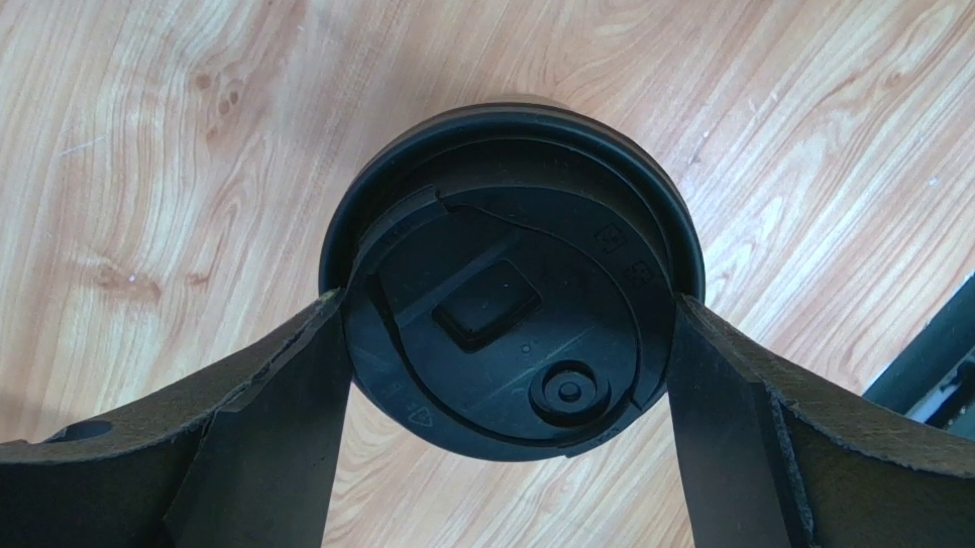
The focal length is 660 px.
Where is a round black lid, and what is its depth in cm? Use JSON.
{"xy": [514, 300], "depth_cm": 13.8}
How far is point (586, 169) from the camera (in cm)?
14.0
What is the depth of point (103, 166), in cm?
24.0
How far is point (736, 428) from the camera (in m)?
0.102
